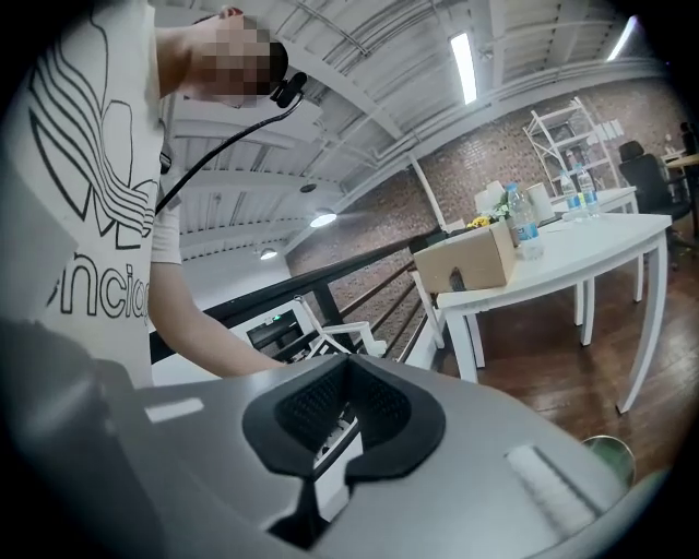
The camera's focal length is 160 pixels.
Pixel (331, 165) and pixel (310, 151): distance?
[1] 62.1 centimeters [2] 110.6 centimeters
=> [1]
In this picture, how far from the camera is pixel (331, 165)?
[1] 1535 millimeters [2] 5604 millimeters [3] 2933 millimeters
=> [3]
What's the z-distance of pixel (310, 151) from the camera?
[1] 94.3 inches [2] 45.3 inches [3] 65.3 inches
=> [1]
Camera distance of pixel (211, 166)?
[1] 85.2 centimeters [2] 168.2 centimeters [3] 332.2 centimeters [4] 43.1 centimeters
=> [2]
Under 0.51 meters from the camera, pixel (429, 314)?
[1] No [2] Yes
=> [1]
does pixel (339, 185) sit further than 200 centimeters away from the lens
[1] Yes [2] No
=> [1]
